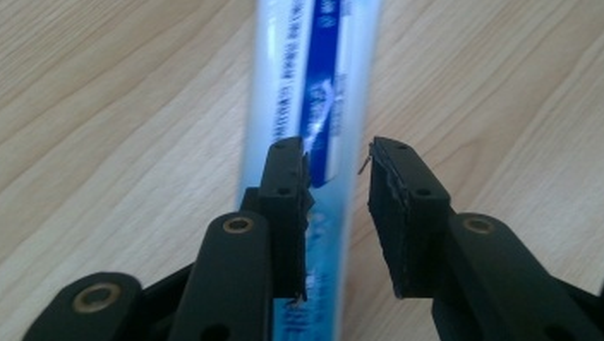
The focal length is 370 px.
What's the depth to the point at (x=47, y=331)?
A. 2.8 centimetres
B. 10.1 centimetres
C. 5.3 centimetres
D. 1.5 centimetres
C. 5.3 centimetres
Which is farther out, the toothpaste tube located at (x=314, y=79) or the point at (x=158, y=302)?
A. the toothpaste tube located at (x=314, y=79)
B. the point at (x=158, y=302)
A. the toothpaste tube located at (x=314, y=79)
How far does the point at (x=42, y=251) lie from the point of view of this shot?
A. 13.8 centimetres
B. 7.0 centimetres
A. 13.8 centimetres
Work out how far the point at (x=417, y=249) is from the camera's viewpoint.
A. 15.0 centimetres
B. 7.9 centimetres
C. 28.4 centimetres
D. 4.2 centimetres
B. 7.9 centimetres
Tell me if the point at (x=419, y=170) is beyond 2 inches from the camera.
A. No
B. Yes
B. Yes
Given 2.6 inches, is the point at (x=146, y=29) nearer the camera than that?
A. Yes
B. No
B. No
